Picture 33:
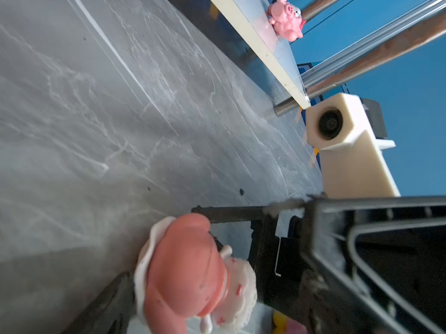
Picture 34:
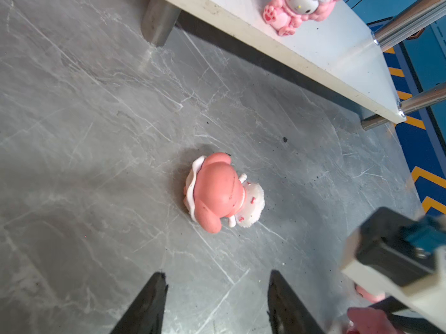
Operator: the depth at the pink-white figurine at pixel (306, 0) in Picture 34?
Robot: 168 mm.
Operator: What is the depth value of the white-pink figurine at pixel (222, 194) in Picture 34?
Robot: 155 mm.
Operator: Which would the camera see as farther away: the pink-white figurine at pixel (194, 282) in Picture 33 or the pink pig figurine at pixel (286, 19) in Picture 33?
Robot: The pink pig figurine.
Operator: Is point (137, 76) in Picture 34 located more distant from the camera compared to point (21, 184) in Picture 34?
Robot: Yes.
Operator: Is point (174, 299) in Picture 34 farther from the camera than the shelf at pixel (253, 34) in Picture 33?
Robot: No.
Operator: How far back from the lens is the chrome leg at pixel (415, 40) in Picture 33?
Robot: 334 mm.
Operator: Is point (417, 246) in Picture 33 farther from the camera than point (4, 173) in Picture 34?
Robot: No.
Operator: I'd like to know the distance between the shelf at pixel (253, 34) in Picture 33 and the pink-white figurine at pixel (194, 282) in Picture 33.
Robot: 238 mm.
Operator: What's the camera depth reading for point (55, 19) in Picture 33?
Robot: 121 mm.
